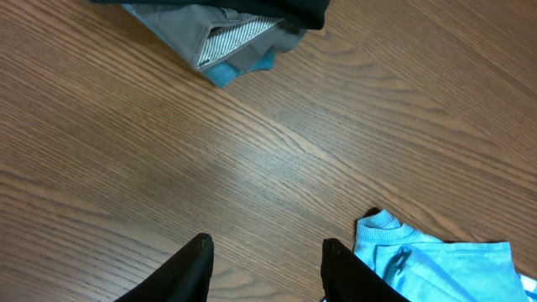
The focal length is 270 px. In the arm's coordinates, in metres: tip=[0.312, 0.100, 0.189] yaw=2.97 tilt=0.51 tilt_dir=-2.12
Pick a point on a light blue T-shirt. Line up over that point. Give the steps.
Light blue T-shirt: pixel (437, 271)
Where the gripper would land: (230, 186)
Gap right in the picture ≈ 0.248 m
Gap up in the picture ≈ -0.105 m
Picture right, in the arm's axes = (cos(yaw), sin(yaw)) = (cos(2.97), sin(2.97)) = (-0.985, 0.171)
Picture up, in the arm's axes = (-sin(yaw), cos(yaw)) = (-0.171, -0.985)
Move = gap right × picture right + gap up × picture up = 0.248 × (-0.985, 0.171) + (-0.105) × (-0.171, -0.985) = (-0.226, 0.146) m
New position = tip + move = (0.312, 0.100) + (-0.226, 0.146) = (0.086, 0.246) m
Length of the move = √((-0.226)² + 0.146²) = 0.269 m
Lined up already (within 0.02 m)? 0.269 ≥ 0.02, so no
